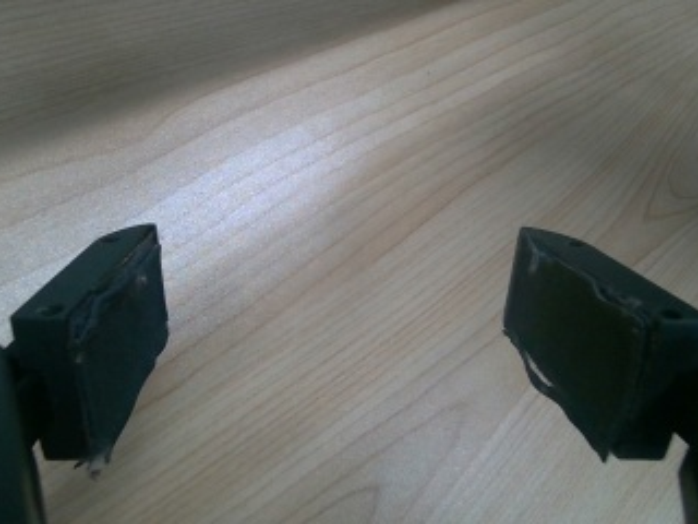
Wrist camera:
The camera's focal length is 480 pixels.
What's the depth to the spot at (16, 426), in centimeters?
5 cm
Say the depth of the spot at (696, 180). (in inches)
10 in
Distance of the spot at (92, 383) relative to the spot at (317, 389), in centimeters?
8 cm
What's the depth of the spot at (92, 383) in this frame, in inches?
3 in
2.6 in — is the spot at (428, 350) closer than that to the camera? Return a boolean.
False
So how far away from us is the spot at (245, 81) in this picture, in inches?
6 in
